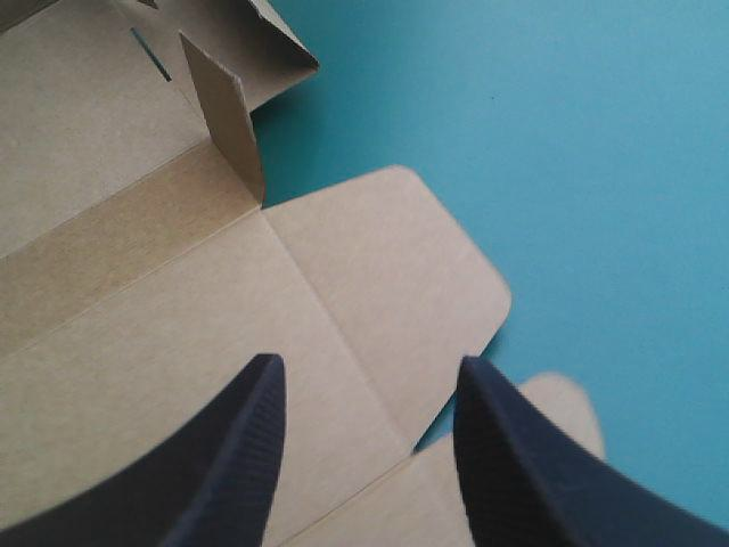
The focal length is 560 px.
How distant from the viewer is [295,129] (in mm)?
465

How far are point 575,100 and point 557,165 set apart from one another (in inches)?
2.77

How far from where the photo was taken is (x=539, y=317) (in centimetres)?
35.4

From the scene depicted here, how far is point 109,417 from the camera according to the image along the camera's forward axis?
1.077 feet

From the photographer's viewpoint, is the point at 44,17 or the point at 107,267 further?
the point at 44,17

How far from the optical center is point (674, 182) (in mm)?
400

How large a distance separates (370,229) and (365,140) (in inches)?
3.85

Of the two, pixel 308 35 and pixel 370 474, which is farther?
pixel 308 35

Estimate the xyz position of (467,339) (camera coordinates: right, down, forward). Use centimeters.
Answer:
(6.3, 5.5, 33.9)

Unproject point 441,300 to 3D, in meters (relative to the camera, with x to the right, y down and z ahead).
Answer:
(0.049, 0.034, 0.354)

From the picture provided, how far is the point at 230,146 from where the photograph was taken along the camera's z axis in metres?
0.400

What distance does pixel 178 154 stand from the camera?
43.6 centimetres

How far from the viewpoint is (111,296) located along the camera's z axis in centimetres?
37.0

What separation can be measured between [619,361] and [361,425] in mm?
157

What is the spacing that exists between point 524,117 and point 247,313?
0.866ft

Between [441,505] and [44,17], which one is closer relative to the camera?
[441,505]

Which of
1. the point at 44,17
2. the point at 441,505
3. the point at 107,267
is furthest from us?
the point at 44,17

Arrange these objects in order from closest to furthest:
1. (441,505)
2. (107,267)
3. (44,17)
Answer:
(441,505) < (107,267) < (44,17)

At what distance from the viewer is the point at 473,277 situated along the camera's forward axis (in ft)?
1.205

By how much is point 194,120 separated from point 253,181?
0.334 ft

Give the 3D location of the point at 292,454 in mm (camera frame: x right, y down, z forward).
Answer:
(-38, 112, 306)

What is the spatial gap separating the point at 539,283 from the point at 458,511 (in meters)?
0.150

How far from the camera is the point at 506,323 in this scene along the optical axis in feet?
1.160
